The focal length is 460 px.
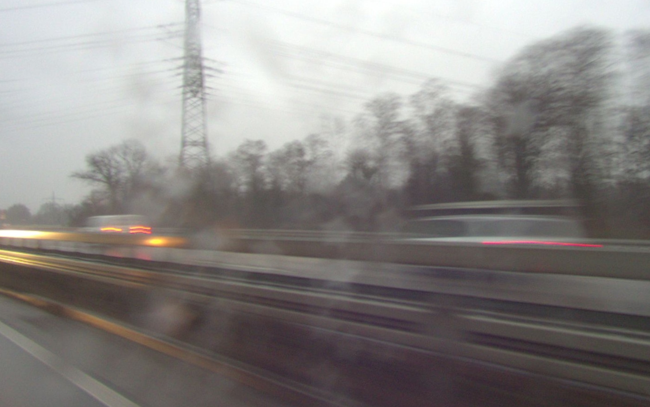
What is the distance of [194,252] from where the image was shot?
6.51 m

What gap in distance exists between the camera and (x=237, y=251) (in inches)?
226

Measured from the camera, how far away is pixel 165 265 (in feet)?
27.2

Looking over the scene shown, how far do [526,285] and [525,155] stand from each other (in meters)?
48.3

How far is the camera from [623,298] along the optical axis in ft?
9.20

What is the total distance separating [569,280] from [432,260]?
1.05 metres

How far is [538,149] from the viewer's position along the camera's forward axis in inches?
1830

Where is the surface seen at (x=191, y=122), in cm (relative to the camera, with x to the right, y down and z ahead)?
(-82, -49, 298)

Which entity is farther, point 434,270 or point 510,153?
point 510,153

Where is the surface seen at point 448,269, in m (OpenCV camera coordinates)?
(0.98, 0.51, 3.60)

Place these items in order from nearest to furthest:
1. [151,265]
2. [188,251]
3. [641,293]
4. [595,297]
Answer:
[641,293] < [595,297] < [188,251] < [151,265]

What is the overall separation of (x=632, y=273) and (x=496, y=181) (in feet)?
118

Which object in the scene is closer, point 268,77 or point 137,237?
point 268,77

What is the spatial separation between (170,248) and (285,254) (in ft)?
8.21

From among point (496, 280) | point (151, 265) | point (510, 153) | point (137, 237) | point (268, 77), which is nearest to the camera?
point (268, 77)

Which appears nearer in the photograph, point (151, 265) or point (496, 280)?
point (496, 280)

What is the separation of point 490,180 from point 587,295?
118 ft

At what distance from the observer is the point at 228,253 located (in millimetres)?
5814

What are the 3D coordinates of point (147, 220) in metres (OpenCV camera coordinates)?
(-9.76, 0.94, 26.66)

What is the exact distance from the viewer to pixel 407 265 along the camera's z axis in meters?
4.05

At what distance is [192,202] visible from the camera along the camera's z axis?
6583cm

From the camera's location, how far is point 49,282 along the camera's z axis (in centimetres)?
1137

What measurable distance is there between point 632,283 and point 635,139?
171 ft
